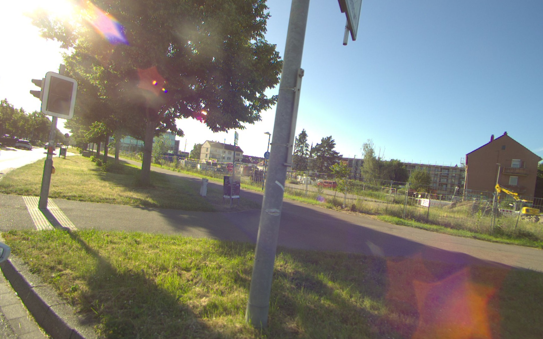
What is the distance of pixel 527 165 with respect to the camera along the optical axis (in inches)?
1805

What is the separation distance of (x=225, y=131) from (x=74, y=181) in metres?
7.01

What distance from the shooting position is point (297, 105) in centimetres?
255

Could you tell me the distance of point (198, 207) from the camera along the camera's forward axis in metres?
10.1

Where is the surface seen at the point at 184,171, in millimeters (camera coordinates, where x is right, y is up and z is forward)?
(-12407, 756, 39406)

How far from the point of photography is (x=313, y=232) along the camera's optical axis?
28.3 feet

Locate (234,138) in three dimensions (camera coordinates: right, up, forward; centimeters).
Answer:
(-154, 150, 1132)

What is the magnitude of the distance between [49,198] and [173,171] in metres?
32.0

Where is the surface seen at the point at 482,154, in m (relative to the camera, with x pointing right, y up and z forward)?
(37.01, 3.76, 49.28)

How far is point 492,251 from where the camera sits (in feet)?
29.9

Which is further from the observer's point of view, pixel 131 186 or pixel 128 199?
pixel 131 186

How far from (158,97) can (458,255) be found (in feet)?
40.1

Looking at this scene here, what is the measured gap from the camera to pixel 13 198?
7.68 m

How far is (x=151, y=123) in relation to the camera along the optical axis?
13.2 meters

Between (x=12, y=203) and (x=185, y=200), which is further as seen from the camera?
(x=185, y=200)

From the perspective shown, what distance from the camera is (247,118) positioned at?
39.6 feet

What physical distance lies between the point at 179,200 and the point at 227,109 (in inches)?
165

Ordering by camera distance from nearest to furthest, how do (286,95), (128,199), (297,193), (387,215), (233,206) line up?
(286,95), (128,199), (233,206), (387,215), (297,193)

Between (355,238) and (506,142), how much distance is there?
2148 inches

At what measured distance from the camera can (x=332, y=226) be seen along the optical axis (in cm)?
995

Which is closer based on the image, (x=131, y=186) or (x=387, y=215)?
(x=131, y=186)

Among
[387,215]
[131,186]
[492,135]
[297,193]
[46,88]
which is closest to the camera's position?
[46,88]

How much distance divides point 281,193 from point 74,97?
22.8ft
